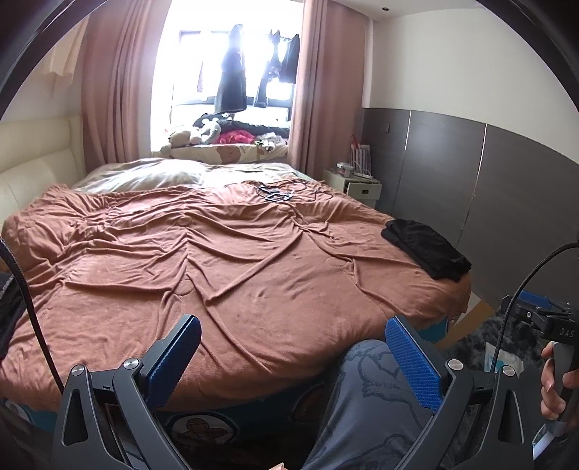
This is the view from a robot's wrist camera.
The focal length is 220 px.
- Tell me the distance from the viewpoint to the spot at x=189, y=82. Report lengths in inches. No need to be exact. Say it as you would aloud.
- sixty-two inches
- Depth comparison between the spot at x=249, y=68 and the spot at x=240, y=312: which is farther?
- the spot at x=249, y=68
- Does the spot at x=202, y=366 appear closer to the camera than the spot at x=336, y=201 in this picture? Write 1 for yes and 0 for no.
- 1
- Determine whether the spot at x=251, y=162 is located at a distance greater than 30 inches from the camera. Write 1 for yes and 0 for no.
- 1
